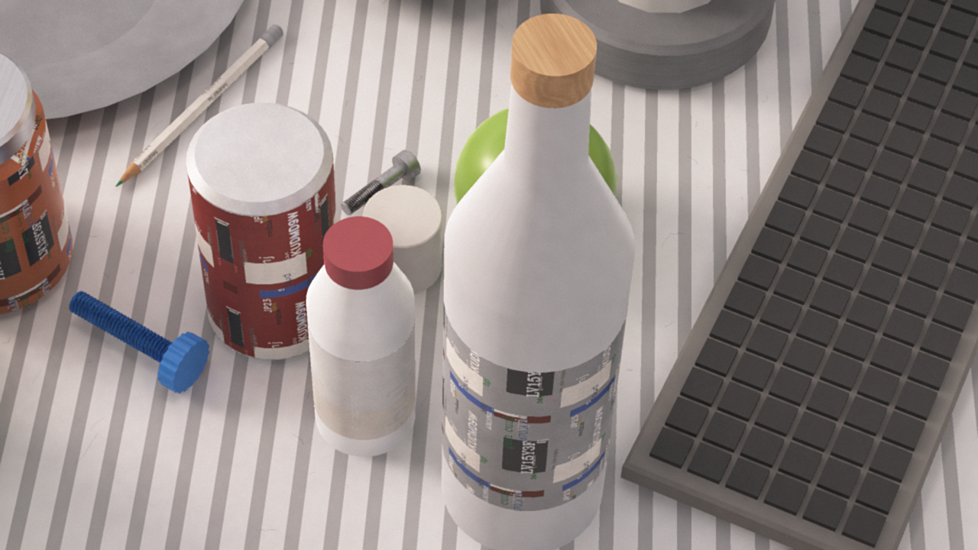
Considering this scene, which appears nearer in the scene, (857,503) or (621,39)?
(857,503)

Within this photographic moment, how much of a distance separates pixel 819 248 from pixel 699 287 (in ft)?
0.21

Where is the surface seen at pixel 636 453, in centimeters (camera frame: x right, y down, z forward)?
(6.9, 8.3, 96.4)

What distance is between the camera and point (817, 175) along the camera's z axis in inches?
41.88

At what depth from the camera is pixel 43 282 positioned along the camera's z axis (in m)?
1.01

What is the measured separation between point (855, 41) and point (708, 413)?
10.25 inches

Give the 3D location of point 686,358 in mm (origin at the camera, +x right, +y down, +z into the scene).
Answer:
(95, 40, 997)

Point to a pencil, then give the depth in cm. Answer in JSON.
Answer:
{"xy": [202, 102], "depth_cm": 109.5}

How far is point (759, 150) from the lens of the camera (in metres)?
1.09

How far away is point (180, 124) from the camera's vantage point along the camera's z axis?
3.565 ft

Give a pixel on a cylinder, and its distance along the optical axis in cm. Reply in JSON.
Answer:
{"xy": [411, 231], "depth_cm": 100.6}

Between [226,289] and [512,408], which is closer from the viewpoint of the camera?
[512,408]

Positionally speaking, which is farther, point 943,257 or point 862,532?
point 943,257

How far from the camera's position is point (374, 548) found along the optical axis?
94.7 cm

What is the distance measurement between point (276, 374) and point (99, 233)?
0.13 metres

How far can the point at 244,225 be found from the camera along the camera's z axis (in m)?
0.92

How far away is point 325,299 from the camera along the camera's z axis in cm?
89.6

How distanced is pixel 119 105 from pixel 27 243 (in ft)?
0.47

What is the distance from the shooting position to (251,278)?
949 mm
